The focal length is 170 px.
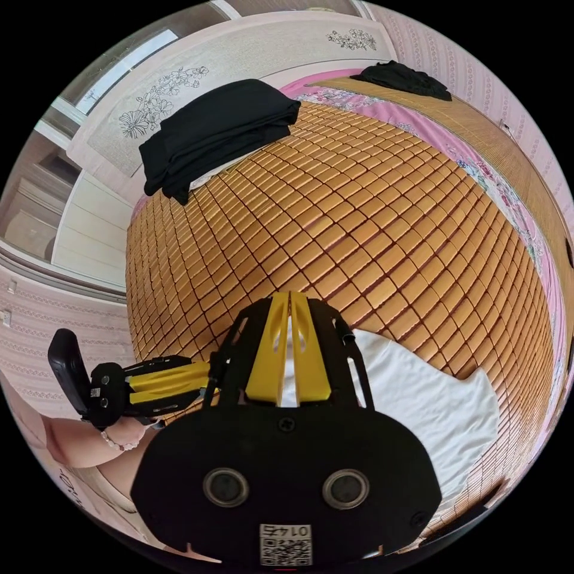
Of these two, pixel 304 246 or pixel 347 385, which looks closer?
pixel 347 385

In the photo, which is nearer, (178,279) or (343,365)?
(343,365)

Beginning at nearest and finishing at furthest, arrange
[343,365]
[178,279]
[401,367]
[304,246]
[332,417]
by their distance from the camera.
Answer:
[332,417]
[343,365]
[401,367]
[304,246]
[178,279]

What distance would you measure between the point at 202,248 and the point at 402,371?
1.189 feet

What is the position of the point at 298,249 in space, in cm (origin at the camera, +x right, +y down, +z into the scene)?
(1.2, -6.1, 22.1)

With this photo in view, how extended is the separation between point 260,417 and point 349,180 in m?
0.30

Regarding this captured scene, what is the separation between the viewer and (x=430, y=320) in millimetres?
159

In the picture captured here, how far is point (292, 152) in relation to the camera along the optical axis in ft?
0.87

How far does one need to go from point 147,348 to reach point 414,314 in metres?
0.50

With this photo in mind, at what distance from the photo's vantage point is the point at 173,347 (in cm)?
26.3

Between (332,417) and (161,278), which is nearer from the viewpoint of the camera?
(332,417)

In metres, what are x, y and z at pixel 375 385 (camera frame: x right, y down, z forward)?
(0.102, 0.107, 0.167)

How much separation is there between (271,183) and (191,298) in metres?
0.25

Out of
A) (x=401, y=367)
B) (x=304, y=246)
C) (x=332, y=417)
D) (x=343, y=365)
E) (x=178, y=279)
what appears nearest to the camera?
(x=332, y=417)

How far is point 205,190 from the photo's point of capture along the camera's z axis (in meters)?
0.32

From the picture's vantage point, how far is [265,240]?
240mm

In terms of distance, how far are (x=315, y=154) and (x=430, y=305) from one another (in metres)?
0.31

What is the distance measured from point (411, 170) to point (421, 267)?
0.18 m

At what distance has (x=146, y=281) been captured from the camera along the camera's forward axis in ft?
1.09

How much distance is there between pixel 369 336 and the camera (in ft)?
0.57

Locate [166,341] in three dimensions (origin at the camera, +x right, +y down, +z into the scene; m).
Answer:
(-0.241, 0.091, 0.271)

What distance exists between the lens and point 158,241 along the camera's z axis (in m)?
0.35

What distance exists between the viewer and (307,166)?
0.808ft
